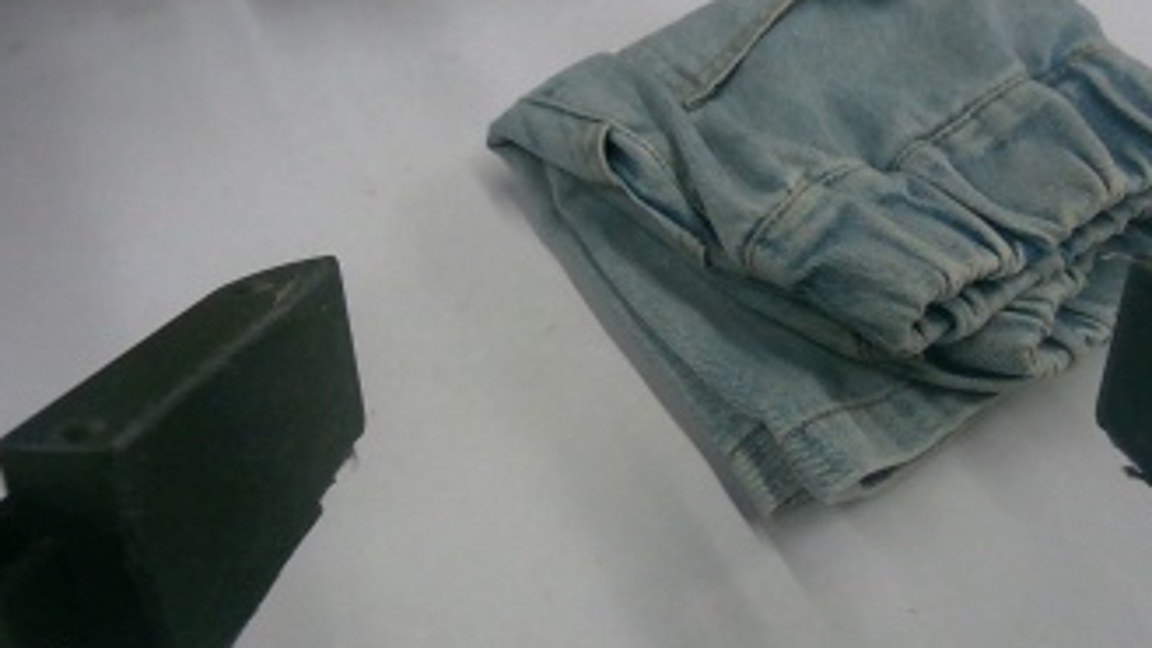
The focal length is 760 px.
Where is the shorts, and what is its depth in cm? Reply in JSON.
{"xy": [880, 176], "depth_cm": 19.5}
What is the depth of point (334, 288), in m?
0.076
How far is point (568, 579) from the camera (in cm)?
17.7
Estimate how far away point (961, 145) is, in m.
0.204
